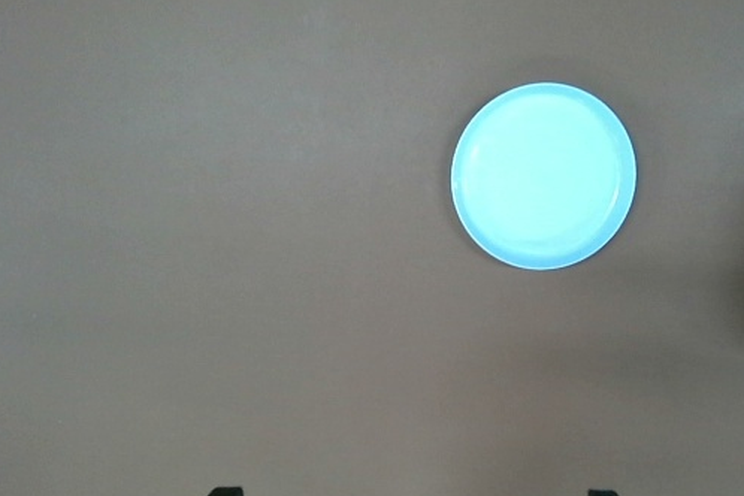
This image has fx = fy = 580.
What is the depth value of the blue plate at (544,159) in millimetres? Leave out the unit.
593
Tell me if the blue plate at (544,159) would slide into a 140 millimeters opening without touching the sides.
nope
